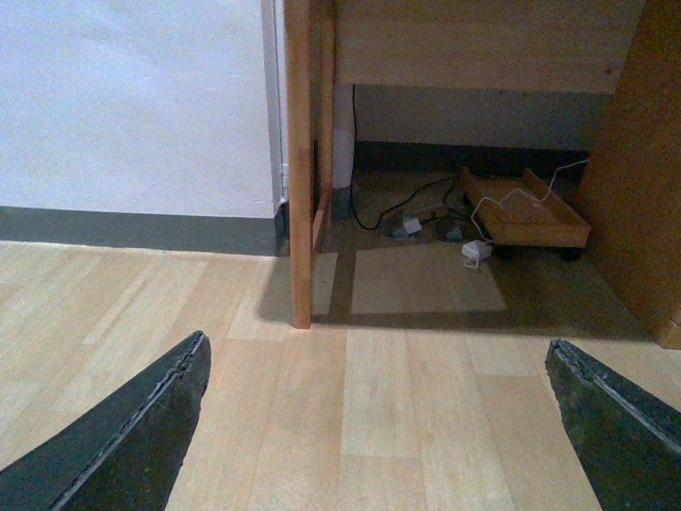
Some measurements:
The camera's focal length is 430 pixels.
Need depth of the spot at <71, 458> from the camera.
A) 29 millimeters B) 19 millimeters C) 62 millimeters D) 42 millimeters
C

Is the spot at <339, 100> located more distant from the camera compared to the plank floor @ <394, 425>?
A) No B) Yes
B

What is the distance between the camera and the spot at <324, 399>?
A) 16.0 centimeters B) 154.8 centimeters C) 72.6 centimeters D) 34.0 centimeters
C

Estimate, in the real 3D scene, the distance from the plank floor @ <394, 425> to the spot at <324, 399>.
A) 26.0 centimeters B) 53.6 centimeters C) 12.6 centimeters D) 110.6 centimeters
C

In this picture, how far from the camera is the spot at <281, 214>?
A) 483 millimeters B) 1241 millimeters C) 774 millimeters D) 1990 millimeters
B

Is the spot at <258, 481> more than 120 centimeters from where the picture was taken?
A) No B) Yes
A

